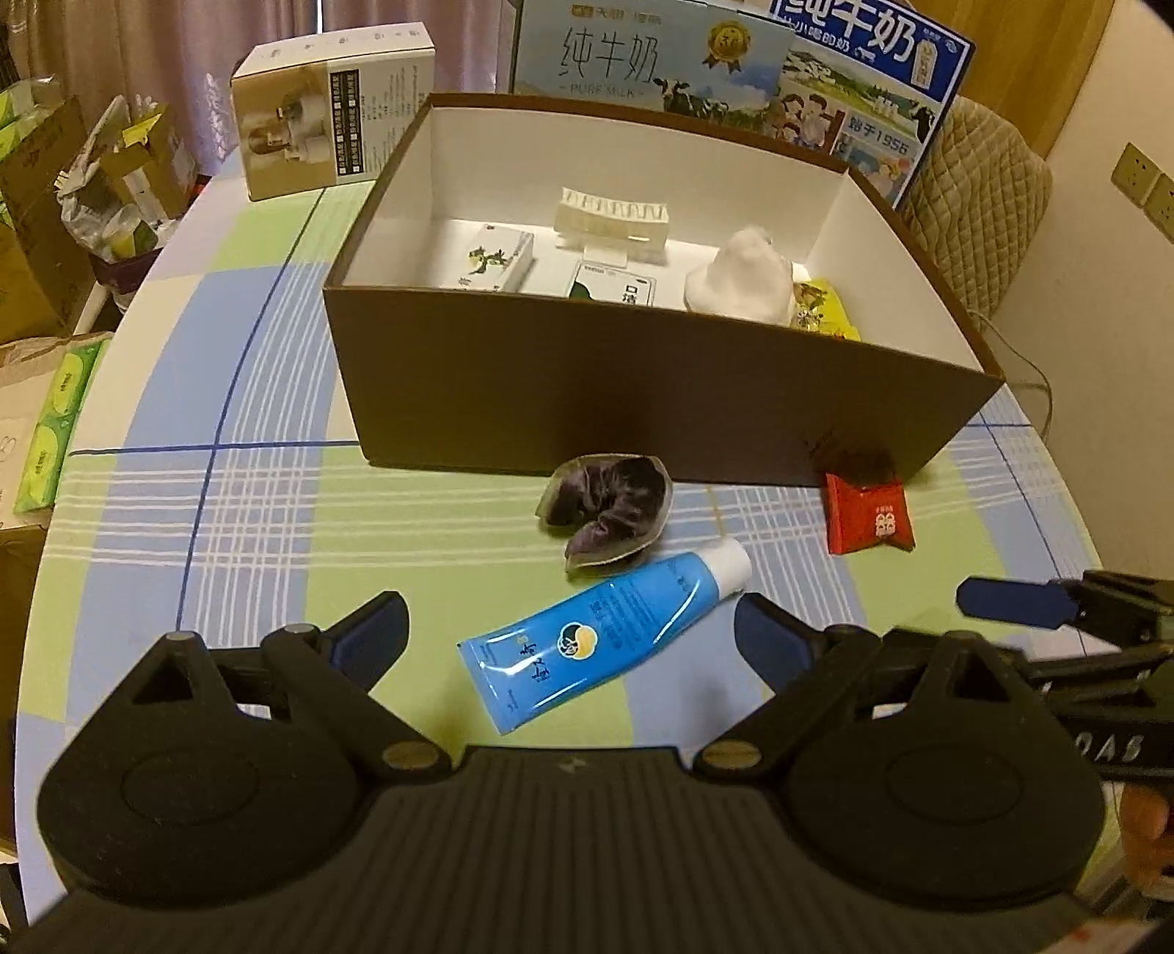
Estimate the distance that separates the dark crumpled pouch @ (604, 505) and the red packet @ (869, 514). Measure in cm.
16.2
Estimate the distance that separates the blue tube @ (602, 643) and the brown box @ (646, 400). Measure in cm.
11.1
Find which of the dark crumpled pouch and the white appliance box @ (330, 110) lies farther from the camera.
white appliance box
How much jaw opening does the blue tube require (cm)?
4.3
